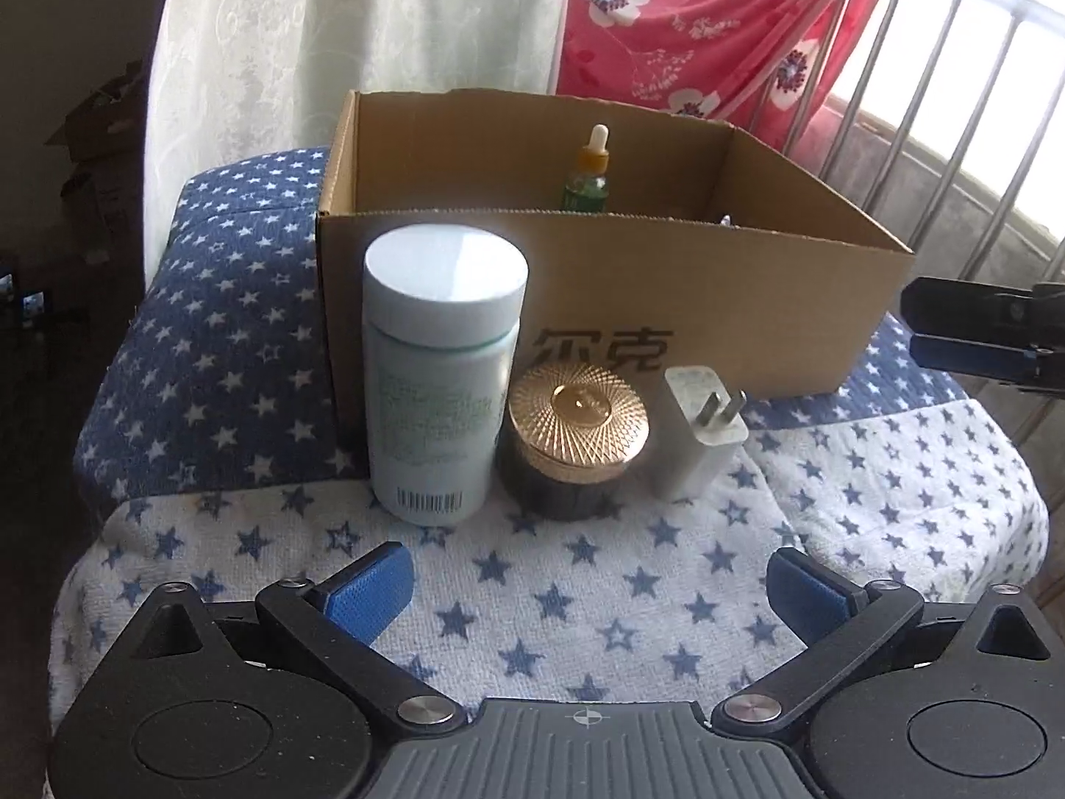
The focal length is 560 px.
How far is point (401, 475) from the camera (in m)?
0.176
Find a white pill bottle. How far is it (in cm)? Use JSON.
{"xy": [443, 289], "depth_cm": 13.6}
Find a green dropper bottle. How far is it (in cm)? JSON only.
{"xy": [586, 190], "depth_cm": 33.6}
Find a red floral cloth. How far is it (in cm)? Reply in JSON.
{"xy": [680, 23], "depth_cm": 102.8}
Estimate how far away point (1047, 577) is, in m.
0.774
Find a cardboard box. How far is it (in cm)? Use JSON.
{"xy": [778, 302], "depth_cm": 23.9}
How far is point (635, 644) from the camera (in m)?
0.182
